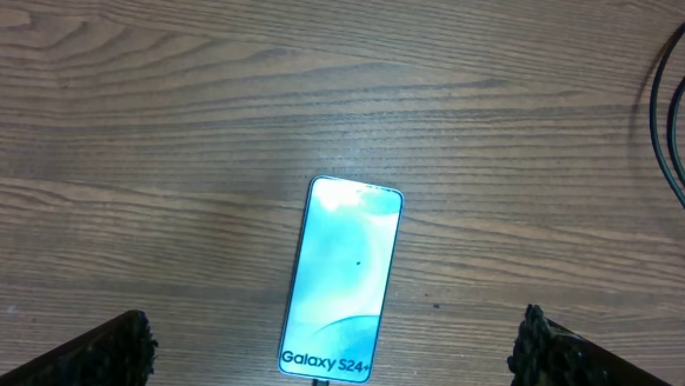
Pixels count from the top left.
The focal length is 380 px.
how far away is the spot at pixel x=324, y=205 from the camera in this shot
about 29.8 centimeters
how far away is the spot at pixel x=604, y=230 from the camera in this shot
about 33.8 centimeters
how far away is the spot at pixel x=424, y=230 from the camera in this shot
about 31.7 centimeters
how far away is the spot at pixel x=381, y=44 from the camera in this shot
about 31.1 centimeters
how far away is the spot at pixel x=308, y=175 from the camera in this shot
about 30.4 centimeters
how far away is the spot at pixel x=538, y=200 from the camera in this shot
about 32.9 centimeters
